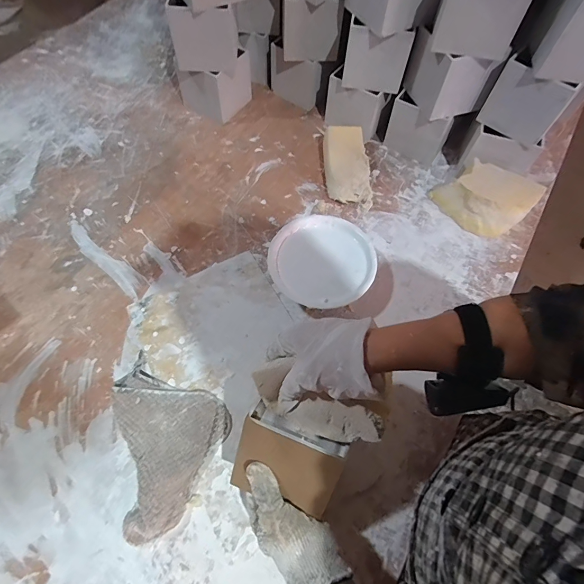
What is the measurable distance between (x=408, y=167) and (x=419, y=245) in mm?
196

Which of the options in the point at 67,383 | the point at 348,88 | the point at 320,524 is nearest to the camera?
the point at 320,524

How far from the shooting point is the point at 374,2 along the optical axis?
0.587m

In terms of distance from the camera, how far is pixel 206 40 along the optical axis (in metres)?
0.665

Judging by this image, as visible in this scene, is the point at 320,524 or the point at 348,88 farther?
the point at 348,88

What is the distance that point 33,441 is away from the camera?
1.643 feet

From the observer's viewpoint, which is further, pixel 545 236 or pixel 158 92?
pixel 545 236

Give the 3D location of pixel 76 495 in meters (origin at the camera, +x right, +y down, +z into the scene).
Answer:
(-0.285, 0.271, 0.473)

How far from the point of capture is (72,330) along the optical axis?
22.70 inches

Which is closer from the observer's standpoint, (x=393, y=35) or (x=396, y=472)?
(x=396, y=472)

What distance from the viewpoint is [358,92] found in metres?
0.701

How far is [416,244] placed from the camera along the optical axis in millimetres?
665

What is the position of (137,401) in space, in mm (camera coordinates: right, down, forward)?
(-220, 156, 508)

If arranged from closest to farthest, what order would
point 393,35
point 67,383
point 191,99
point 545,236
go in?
point 67,383 → point 393,35 → point 191,99 → point 545,236

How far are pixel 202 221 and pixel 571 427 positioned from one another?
614 millimetres

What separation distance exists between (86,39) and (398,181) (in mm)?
883

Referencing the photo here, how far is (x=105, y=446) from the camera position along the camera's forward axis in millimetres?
502

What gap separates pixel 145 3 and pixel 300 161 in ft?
2.422

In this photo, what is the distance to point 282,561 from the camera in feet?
1.179

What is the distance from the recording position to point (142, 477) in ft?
1.481

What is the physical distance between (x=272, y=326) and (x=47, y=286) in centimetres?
39.7

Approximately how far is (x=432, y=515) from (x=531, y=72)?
0.638 m

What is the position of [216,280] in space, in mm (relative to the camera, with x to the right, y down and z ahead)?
(-131, -21, 620)
